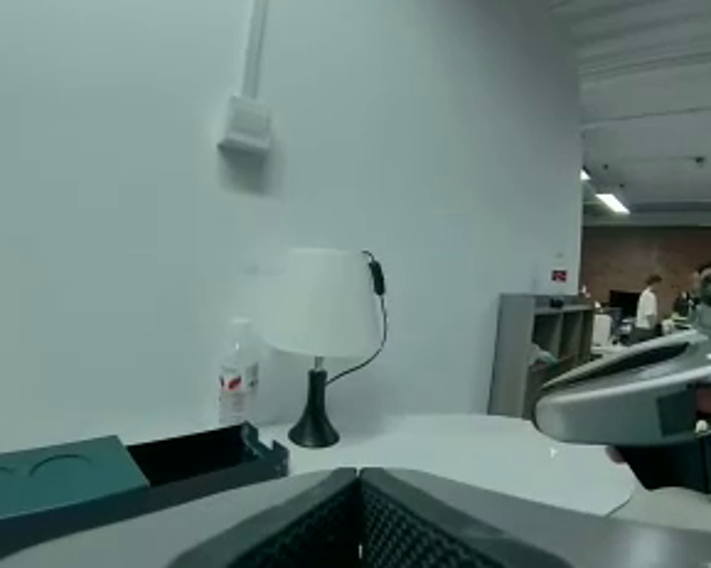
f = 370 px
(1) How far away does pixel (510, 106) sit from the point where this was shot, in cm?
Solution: 126.1
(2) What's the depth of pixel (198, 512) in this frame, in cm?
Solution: 7.4
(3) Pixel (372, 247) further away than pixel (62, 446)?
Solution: yes
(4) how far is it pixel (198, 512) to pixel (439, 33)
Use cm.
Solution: 123.9
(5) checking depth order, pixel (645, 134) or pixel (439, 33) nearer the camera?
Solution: pixel (439, 33)
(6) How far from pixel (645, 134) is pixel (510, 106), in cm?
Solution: 252.8
